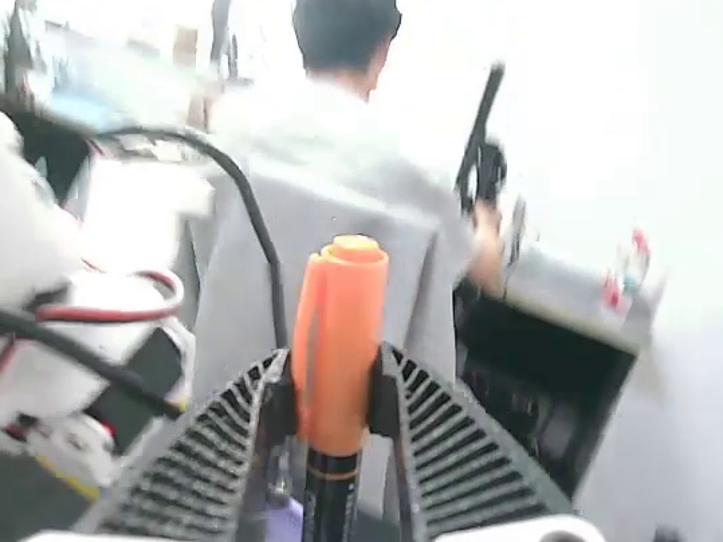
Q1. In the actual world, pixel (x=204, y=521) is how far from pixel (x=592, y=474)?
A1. approximately 1.85 m

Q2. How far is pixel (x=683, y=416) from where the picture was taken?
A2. approximately 1.57 m

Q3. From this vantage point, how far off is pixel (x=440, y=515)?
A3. approximately 0.08 m

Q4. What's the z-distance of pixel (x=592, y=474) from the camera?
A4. approximately 1.72 m

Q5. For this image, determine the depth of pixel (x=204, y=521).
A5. approximately 0.08 m

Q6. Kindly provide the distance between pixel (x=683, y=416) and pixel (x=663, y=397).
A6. approximately 0.07 m

